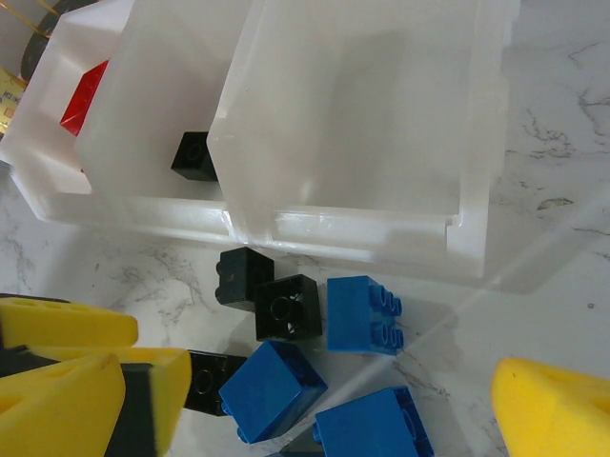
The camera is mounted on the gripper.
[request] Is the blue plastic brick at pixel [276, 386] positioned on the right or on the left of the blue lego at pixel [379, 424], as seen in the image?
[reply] Left.
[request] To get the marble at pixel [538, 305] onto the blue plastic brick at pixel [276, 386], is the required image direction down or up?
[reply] Down.
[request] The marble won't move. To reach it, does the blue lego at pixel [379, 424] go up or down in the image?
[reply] Up.
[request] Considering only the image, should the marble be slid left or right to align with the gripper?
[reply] Left.
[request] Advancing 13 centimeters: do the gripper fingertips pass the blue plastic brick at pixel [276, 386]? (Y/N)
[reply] Y.
